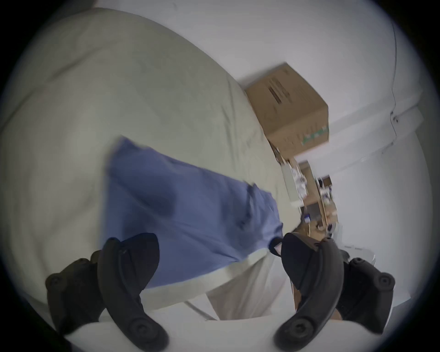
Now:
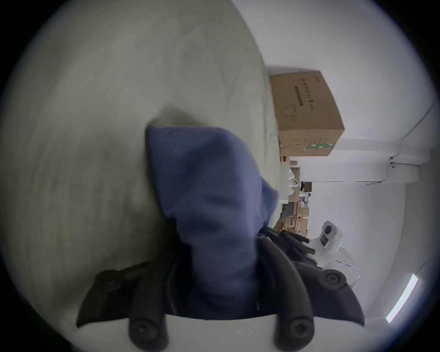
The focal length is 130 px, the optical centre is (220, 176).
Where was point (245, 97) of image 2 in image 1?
[187, 118]
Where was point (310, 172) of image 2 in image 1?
[322, 165]
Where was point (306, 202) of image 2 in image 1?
[330, 198]
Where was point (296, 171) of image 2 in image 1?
[306, 169]
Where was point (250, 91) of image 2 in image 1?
[196, 111]
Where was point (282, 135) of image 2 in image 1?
[274, 139]
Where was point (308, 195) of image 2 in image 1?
[329, 189]
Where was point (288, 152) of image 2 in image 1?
[289, 153]
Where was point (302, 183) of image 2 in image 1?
[320, 179]
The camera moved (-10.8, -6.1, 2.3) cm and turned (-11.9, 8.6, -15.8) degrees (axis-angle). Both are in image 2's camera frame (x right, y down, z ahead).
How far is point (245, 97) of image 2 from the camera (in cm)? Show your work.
Same point in image 1: (187, 118)
Lens distortion: too large to triangulate
Depth ≈ 19.8 cm
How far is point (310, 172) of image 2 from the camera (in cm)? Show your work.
Same point in image 1: (322, 165)
Lens distortion: too large to triangulate
Depth ≈ 254.4 cm
